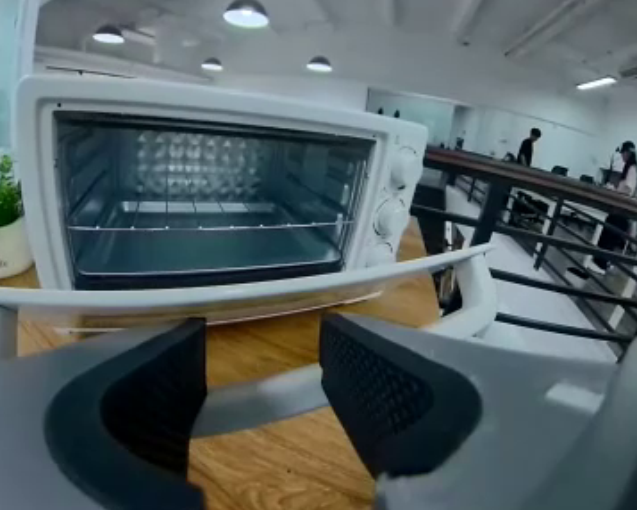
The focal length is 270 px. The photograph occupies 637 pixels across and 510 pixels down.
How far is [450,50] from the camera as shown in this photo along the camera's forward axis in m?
4.04

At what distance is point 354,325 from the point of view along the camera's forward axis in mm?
98

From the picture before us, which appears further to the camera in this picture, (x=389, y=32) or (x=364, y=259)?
(x=389, y=32)

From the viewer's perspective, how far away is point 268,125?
0.22 meters

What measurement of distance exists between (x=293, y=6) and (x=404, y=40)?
223.1 cm

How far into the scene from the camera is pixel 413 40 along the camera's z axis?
4.02m

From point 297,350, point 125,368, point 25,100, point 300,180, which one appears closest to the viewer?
point 125,368

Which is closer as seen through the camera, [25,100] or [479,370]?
[479,370]

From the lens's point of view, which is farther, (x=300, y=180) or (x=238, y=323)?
(x=300, y=180)

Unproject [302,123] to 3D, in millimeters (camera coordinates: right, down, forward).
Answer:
(-13, -122, 231)

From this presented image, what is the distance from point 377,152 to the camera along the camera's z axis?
29.4cm

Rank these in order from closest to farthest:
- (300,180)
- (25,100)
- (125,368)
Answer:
(125,368), (25,100), (300,180)

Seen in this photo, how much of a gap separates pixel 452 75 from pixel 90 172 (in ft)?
19.91

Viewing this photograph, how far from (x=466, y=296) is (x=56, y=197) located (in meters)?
0.32

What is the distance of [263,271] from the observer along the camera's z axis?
0.31 metres

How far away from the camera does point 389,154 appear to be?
296 mm

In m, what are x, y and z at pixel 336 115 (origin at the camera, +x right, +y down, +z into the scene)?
(0.021, -0.134, 0.239)

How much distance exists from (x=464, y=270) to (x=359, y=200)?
0.18 metres

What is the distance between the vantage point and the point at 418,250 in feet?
2.21

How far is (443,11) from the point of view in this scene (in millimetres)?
3212

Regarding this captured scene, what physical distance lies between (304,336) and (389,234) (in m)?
0.17

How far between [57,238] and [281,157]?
0.39 meters

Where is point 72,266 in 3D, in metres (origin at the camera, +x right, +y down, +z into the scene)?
(-0.225, 0.026, 0.195)
